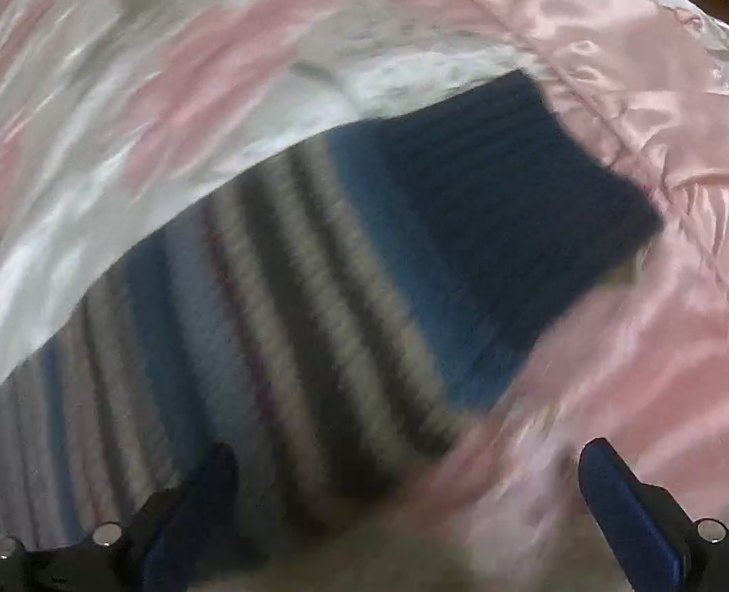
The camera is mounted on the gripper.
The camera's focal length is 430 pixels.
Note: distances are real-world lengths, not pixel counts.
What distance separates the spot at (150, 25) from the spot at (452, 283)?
They're about 34.2 cm apart.
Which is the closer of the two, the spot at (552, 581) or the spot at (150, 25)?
Pretty sure it's the spot at (552, 581).
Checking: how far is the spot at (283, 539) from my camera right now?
It's roughly 13.0 cm from the lens.
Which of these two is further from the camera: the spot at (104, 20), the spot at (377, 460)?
the spot at (104, 20)
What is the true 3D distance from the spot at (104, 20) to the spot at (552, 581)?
My estimate is 56.9 cm.
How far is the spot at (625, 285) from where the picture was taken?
Its depth is about 12.2 cm.
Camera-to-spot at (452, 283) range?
That's 13.6 cm.
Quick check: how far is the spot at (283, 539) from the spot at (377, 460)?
About 4.7 cm apart.
